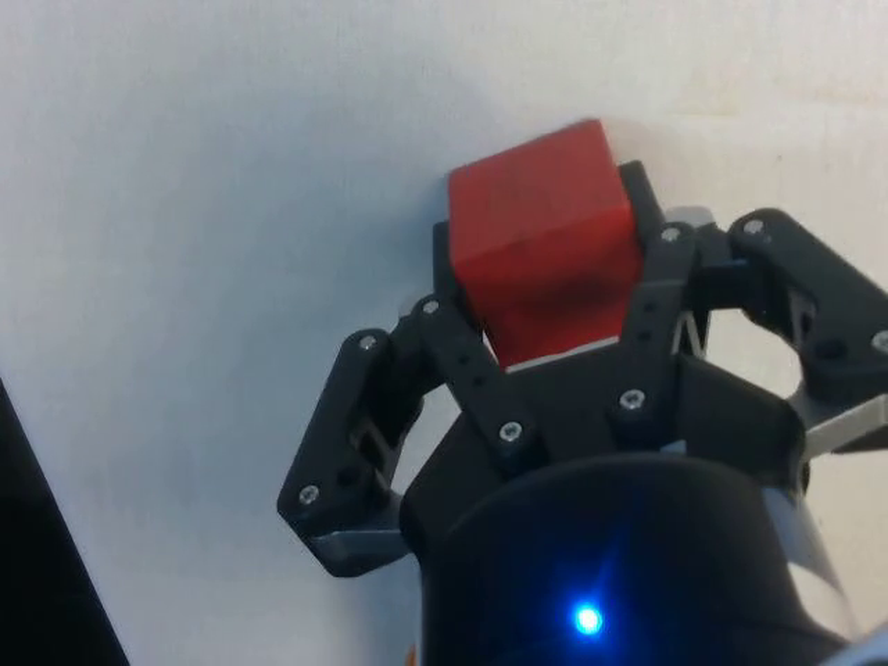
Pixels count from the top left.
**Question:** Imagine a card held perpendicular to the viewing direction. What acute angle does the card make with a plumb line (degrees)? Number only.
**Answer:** 53

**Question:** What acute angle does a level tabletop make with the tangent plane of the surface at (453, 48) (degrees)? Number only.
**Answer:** 0

